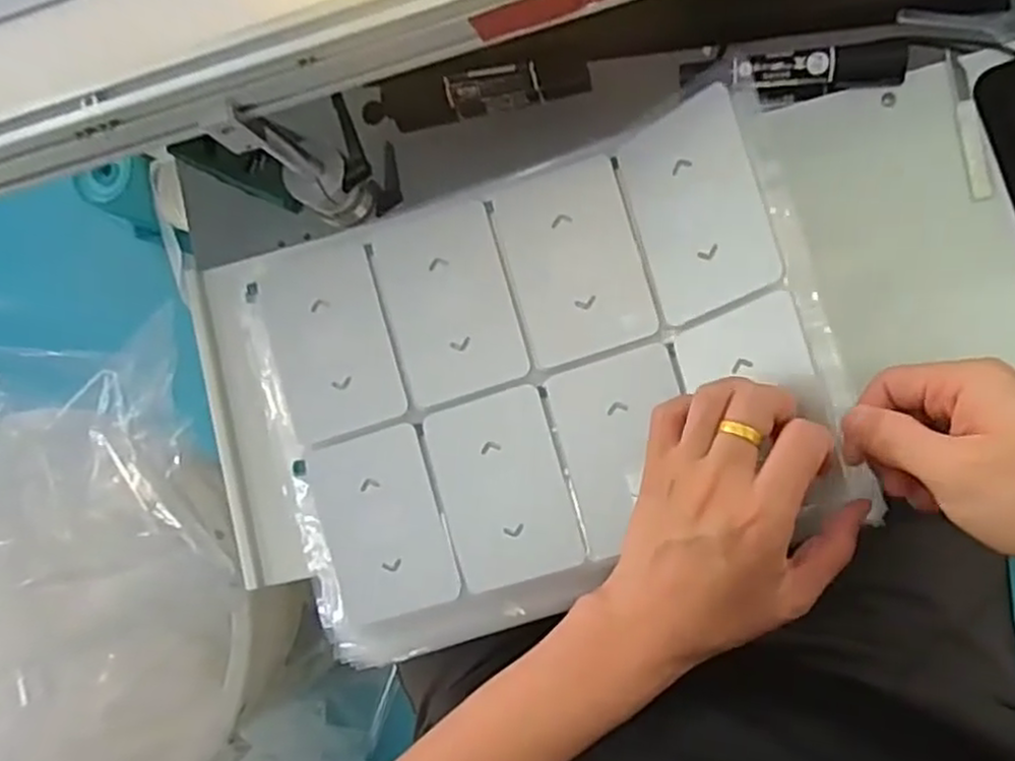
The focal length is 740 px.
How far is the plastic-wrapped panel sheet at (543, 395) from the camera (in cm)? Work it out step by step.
Opposite edges: (292, 481), (813, 277)
True size: about 34.0 cm
Size in the image = sqrt((813 - 292)^2 + (481 - 277)^2) = 560 px
Distance = focal length * true size / size in the image = 740 * 34.0 / 560 = 44.9 cm
